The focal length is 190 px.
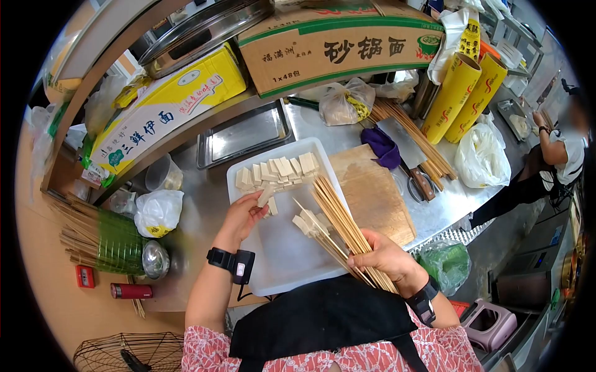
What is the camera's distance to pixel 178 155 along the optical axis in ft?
2.331

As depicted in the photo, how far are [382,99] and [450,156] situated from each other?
37.1 cm

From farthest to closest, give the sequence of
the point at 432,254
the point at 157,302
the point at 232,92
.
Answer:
the point at 432,254
the point at 157,302
the point at 232,92

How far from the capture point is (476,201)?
506 millimetres

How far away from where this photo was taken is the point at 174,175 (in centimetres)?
68.3

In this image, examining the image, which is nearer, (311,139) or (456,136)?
(311,139)

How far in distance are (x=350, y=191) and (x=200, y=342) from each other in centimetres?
51.2

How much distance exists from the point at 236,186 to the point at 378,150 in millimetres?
433

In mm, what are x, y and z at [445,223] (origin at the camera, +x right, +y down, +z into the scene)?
(463, 109, 505)

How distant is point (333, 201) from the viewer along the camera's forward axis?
1.100ft

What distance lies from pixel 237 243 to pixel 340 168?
36.6 cm

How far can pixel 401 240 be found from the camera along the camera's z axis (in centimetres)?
47.4

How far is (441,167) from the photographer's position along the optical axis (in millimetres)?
538

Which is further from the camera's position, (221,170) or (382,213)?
(221,170)

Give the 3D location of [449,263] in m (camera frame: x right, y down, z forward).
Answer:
(0.990, 0.506, 0.970)

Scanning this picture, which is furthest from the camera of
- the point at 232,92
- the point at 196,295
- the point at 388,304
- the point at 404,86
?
the point at 404,86

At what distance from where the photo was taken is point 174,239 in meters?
0.597

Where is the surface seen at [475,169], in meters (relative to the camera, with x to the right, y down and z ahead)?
(0.570, -0.070, 0.449)

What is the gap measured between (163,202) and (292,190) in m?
0.451

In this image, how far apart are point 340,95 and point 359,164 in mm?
280

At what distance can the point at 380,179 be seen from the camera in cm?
54.5

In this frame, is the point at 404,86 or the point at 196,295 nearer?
the point at 196,295

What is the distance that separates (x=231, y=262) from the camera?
329 millimetres
